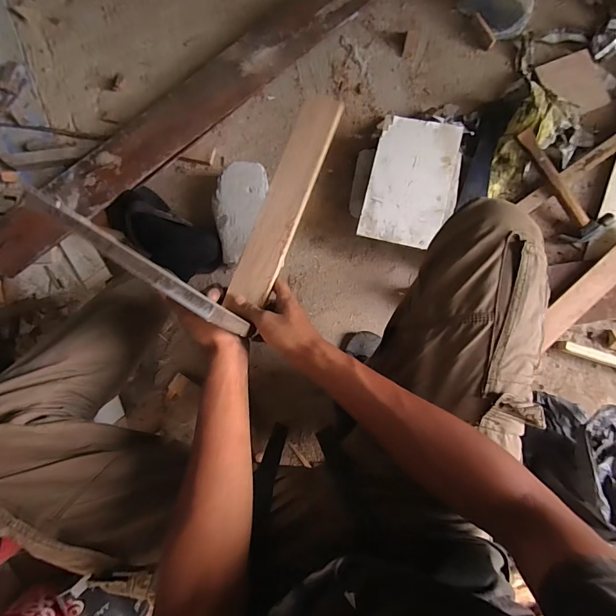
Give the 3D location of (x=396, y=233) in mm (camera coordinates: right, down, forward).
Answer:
(165, -138, 697)

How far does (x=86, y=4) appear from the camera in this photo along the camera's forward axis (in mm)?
890

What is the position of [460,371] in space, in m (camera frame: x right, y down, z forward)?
(0.168, 0.070, 0.415)

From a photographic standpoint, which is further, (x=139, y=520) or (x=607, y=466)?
(x=607, y=466)

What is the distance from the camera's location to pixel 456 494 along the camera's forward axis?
0.353 meters

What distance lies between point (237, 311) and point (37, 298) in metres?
0.579

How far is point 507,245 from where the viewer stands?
0.421 meters

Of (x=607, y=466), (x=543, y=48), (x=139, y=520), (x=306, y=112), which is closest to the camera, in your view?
(x=139, y=520)

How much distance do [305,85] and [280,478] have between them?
2.575 ft

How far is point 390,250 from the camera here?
2.549 ft

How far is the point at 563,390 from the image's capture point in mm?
730

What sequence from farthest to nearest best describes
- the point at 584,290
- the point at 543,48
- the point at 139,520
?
the point at 543,48, the point at 584,290, the point at 139,520

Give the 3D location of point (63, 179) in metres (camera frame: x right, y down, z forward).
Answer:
(-0.505, -0.265, 0.774)

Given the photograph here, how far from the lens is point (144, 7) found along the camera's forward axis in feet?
2.834

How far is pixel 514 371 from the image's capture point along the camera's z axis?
1.330ft

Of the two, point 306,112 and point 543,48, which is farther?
point 543,48

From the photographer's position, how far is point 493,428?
400 mm

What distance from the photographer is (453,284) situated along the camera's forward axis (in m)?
0.433

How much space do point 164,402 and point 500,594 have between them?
640 mm

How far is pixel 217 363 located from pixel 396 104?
2.258ft

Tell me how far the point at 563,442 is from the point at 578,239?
389 millimetres

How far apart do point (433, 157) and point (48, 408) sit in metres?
0.741

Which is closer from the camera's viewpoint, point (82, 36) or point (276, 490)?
point (276, 490)
